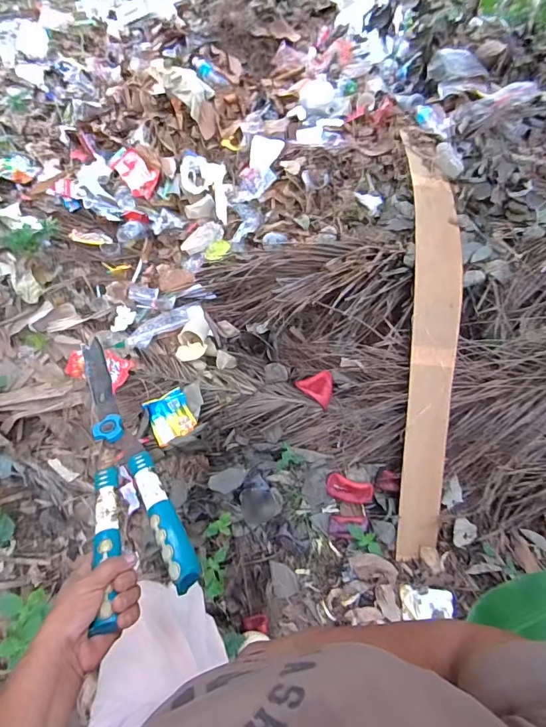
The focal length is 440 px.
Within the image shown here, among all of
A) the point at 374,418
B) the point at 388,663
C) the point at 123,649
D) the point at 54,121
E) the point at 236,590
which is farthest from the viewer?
the point at 54,121

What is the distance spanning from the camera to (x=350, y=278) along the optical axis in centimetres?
142.3

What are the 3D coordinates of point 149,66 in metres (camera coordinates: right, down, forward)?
(-0.495, -1.196, 1.763)

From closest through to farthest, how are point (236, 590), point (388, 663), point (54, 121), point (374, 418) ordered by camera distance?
1. point (388, 663)
2. point (236, 590)
3. point (374, 418)
4. point (54, 121)

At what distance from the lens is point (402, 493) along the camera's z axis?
1.329 meters

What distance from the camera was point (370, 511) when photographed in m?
1.320

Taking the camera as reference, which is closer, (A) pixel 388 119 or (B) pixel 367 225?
(B) pixel 367 225

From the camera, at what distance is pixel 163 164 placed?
165.8 centimetres

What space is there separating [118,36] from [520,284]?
7.623 feet

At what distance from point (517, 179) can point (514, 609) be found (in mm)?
1310

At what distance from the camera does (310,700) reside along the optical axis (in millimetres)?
262

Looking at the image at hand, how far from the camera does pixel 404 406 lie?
1.347 m

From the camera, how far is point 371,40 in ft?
6.410

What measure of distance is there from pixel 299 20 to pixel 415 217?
1360 millimetres

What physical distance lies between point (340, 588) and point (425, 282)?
3.083ft

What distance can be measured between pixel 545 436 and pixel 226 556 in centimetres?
106.2

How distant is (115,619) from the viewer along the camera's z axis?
0.432 metres

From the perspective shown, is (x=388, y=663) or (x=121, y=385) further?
(x=121, y=385)

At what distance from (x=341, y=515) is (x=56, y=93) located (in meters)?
2.086

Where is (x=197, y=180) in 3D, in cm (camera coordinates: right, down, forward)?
(-28.0, -68.3, 163.3)

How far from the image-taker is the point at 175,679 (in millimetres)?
552

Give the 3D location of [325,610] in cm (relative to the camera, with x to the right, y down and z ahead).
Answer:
(14.5, 68.9, 122.3)

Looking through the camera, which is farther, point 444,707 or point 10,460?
point 10,460
